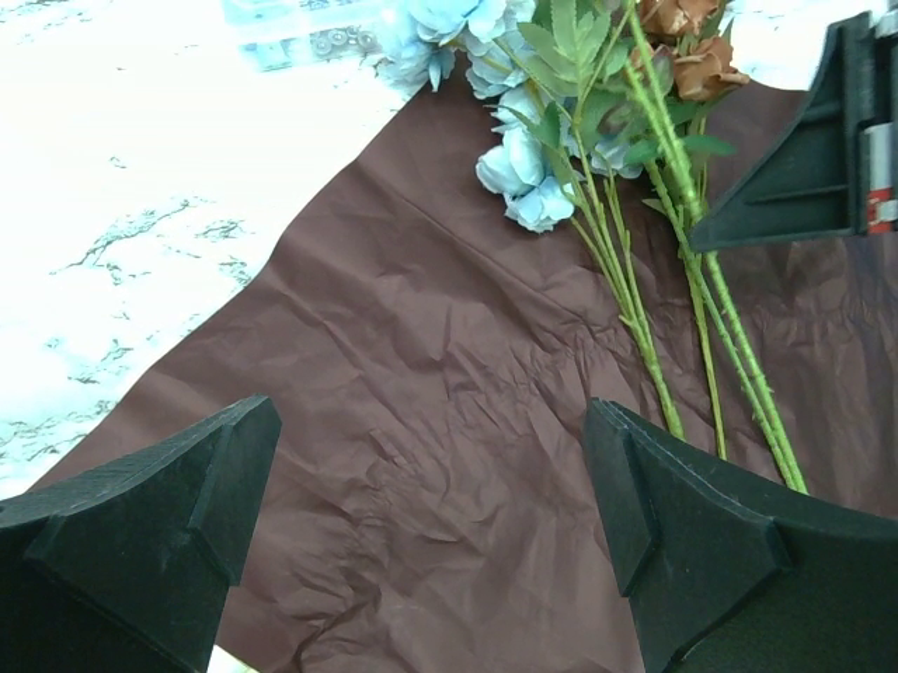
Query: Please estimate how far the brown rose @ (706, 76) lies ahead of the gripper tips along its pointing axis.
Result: approx. 25.2 cm
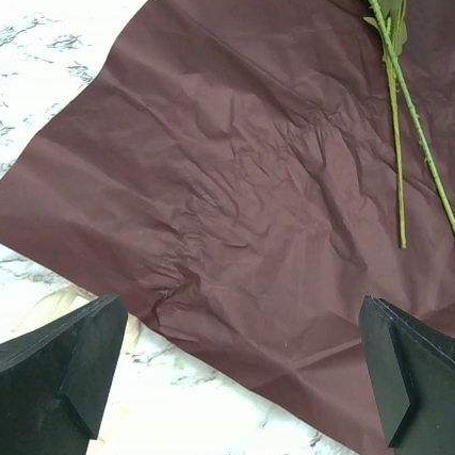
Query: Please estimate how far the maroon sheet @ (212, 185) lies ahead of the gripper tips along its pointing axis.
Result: approx. 20.5 cm
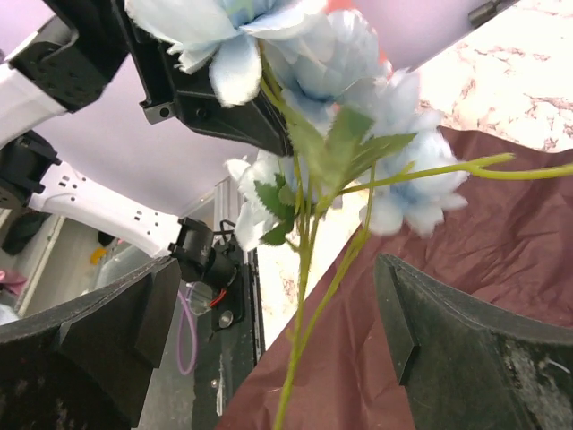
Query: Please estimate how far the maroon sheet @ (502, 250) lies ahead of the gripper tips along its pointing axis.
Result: approx. 14.2 cm
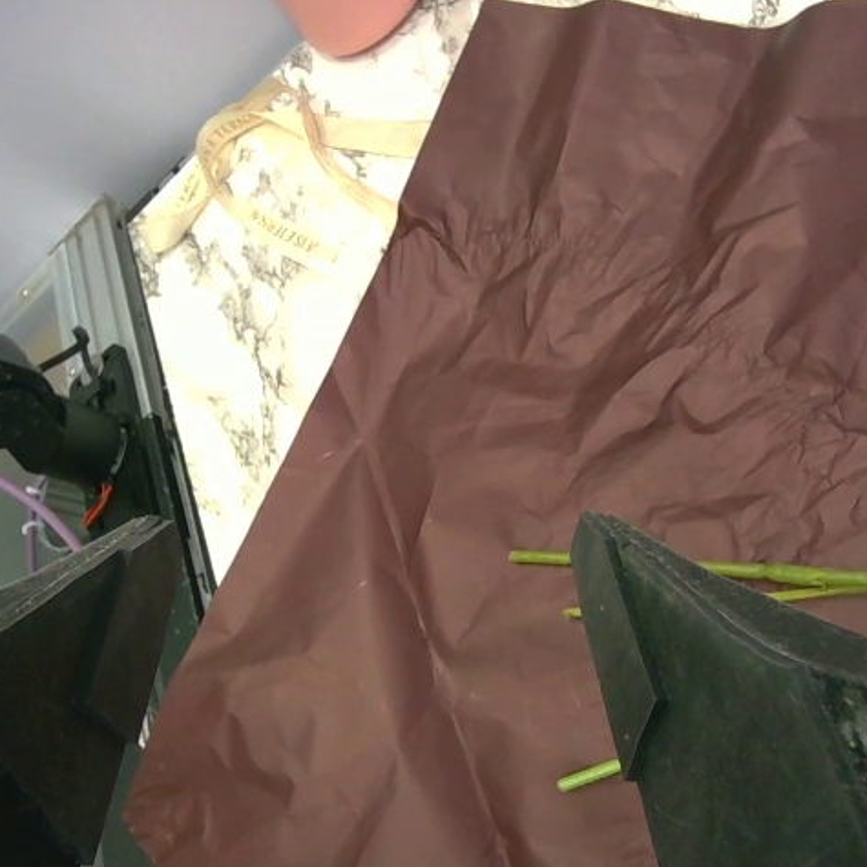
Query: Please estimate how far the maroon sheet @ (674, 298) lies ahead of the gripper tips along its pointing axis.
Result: approx. 20.0 cm
